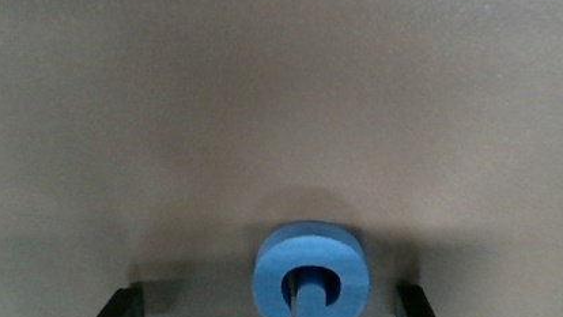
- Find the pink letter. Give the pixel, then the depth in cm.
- Not in the image.
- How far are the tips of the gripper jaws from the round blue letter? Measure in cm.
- Around 3.3 centimeters.
